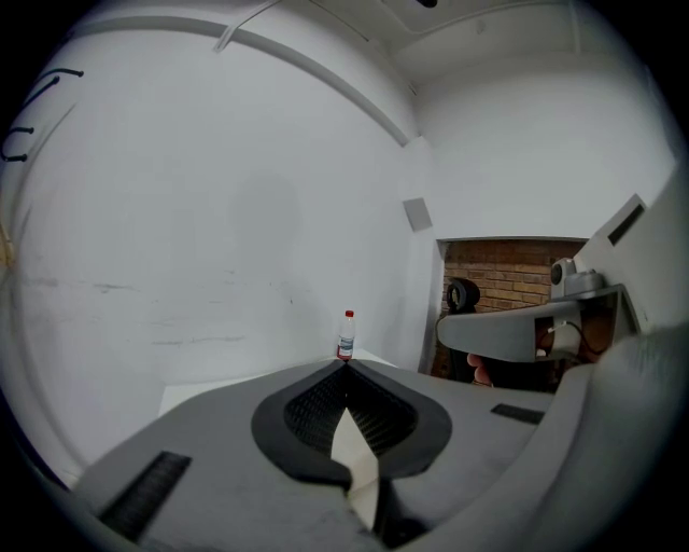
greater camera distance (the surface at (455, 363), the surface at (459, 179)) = The surface at (459, 179).
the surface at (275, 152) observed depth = 47.7 centimetres.
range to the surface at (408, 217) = 107.1 centimetres.
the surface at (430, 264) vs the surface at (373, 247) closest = The surface at (373, 247).
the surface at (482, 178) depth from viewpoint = 77.5 centimetres.
